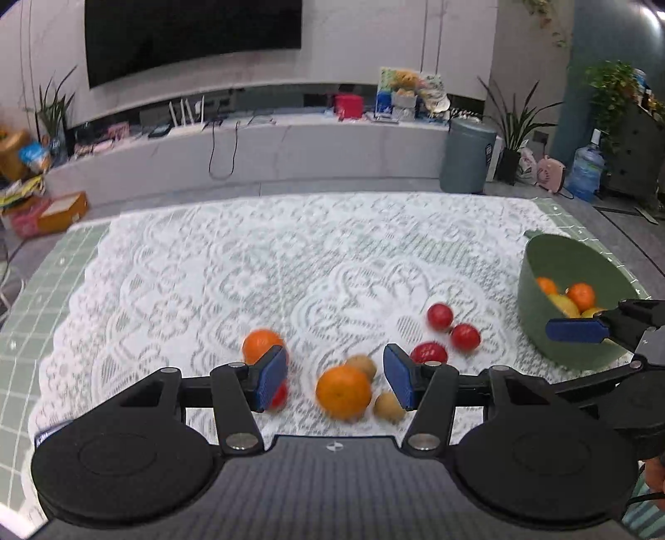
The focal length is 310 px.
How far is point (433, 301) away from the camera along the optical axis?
1.184 feet

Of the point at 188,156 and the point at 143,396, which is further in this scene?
the point at 188,156

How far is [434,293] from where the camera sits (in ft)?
1.217

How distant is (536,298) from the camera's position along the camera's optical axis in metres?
0.271

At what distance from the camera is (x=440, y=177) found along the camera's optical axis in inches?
63.77

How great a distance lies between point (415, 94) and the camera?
1.482 meters

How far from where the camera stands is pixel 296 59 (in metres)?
1.351

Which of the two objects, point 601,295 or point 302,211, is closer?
point 601,295

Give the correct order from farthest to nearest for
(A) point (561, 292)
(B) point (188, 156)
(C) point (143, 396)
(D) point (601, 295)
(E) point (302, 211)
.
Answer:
(B) point (188, 156), (E) point (302, 211), (A) point (561, 292), (D) point (601, 295), (C) point (143, 396)

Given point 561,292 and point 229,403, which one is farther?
point 561,292

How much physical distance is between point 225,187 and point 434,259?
4.466ft

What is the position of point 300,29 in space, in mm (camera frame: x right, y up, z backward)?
(-169, 1231, -1172)

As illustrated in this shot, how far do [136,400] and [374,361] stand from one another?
9.71 inches

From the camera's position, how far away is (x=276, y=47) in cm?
122.0

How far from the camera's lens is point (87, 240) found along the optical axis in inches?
17.46

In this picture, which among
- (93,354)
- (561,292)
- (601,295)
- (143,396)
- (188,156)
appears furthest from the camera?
(188,156)

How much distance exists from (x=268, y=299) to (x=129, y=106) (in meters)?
1.782

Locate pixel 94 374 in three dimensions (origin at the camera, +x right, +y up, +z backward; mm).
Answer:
(-260, -106, -250)

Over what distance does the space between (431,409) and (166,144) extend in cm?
165.2

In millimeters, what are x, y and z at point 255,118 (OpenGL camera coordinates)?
(-420, 846, -1462)

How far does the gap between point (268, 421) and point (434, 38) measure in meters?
1.968

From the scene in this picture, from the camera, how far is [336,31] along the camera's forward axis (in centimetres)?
126.7

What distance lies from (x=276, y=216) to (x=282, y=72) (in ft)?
4.457
